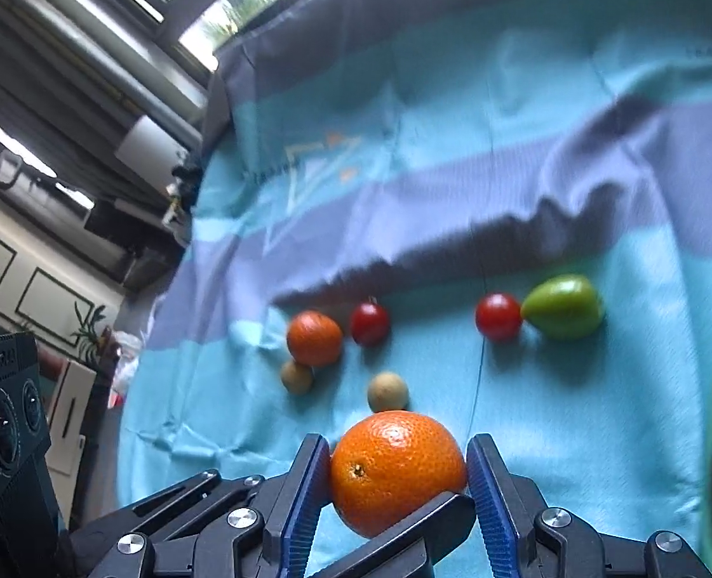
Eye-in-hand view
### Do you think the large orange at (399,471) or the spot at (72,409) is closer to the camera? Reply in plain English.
The large orange at (399,471) is nearer the lens.

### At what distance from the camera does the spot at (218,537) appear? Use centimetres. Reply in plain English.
6.6 centimeters, roughly.

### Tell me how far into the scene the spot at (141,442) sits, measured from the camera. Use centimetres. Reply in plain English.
Approximately 42.1 centimeters.

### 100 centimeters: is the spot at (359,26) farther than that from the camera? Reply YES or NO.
NO

